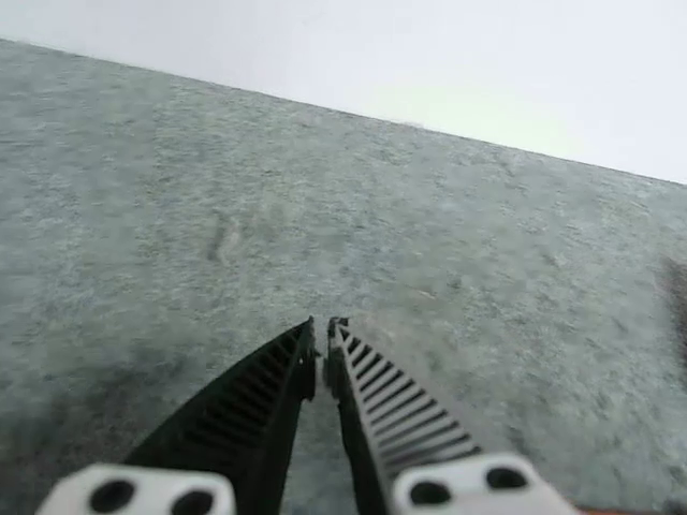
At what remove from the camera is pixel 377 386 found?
0.338ft

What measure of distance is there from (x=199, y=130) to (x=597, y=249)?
30.6 cm

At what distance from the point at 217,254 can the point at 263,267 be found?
0.090 ft

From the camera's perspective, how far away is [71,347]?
21.6cm

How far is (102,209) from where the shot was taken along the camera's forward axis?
0.286m

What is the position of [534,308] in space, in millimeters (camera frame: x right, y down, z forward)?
(113, 30, 289)

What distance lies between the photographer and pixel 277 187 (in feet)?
1.098

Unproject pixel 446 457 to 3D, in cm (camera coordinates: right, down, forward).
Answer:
(1.7, 3.3, 8.2)

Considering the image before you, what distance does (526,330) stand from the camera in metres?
0.273

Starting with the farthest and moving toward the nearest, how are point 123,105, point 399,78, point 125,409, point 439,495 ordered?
point 399,78 > point 123,105 > point 125,409 > point 439,495

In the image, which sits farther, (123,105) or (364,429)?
(123,105)

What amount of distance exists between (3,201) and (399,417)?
0.281 metres

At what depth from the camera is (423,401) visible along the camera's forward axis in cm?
9.6

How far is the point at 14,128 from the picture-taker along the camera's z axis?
0.328m

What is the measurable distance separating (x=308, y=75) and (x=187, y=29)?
106 millimetres

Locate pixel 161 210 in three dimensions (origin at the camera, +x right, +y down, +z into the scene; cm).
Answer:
(-11.0, -2.9, 29.4)

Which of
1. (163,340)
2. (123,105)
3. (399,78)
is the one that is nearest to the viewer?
(163,340)

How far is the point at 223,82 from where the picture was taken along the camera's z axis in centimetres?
43.3

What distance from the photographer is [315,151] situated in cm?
37.8

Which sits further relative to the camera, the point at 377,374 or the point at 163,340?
the point at 163,340

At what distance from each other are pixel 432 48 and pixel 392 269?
0.214 metres

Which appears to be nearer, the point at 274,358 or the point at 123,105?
the point at 274,358

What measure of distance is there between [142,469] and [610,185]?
17.62 inches
